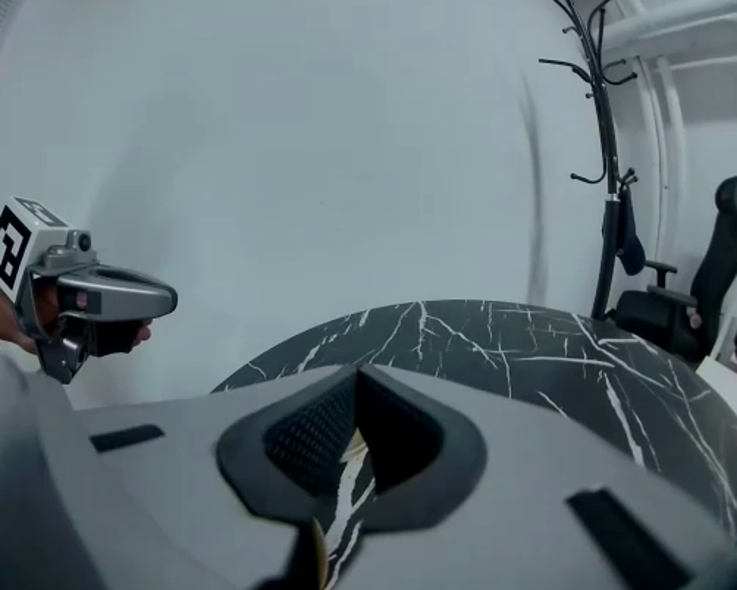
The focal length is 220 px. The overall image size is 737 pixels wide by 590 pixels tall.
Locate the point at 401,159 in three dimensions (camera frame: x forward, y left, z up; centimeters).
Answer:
(57.3, -10.3, 40.0)

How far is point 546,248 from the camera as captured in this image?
849mm

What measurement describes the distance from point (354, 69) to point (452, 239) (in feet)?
2.059

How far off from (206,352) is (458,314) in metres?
0.744

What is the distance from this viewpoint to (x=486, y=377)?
0.309 meters

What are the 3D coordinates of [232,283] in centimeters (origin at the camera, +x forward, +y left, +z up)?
(56.5, 38.7, 2.2)

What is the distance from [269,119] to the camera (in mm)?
444

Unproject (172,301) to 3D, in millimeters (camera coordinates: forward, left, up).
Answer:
(157, 173, -12)

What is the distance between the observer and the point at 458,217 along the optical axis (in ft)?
2.245

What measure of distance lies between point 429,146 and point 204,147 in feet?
2.186

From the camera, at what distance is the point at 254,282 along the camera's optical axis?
0.581 metres

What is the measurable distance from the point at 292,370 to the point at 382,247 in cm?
43.1

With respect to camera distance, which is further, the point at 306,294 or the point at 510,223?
the point at 510,223

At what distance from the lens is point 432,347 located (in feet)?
1.304

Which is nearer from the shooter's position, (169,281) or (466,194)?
(169,281)

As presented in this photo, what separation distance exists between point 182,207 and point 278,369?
20.30 inches

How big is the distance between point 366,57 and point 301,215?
0.535 meters

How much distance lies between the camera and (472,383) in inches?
11.96

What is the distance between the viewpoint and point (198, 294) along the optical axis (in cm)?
54.5

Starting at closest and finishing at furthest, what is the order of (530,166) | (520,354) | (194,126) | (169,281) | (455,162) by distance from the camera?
(520,354) < (194,126) < (169,281) < (455,162) < (530,166)

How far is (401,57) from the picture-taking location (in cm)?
45.3

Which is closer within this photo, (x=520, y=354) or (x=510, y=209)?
(x=520, y=354)

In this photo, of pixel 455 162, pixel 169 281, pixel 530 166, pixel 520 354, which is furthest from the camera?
pixel 530 166
